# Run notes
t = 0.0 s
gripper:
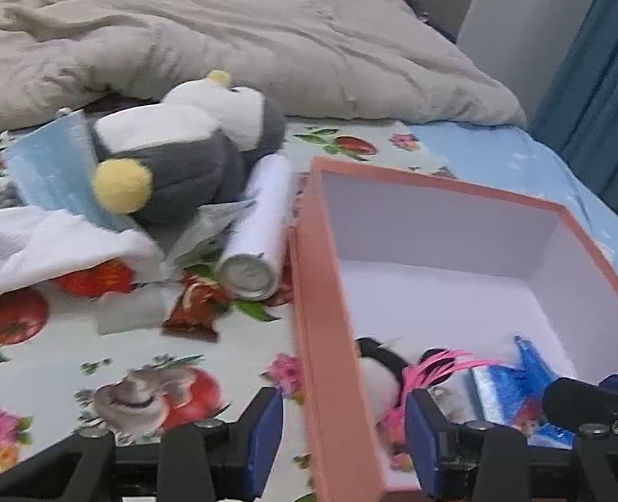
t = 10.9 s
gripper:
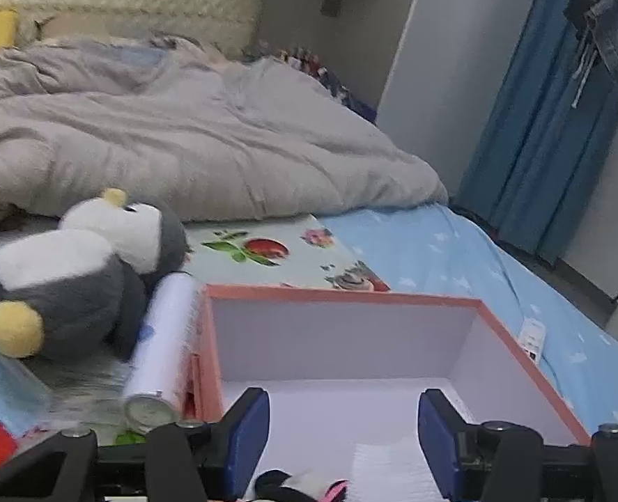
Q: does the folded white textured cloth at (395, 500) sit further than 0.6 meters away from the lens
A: No
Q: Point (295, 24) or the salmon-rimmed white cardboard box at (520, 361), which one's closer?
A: The salmon-rimmed white cardboard box at (520, 361)
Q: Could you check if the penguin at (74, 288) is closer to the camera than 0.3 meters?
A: No
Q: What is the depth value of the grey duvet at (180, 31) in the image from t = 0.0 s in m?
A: Around 0.721 meters
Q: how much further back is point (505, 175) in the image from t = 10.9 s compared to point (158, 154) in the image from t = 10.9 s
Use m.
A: Around 1.718 meters
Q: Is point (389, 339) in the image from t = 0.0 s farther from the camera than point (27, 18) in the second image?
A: No
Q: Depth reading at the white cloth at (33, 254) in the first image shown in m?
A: Around 0.397 meters
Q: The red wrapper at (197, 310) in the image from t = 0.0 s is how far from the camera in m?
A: Around 0.445 meters
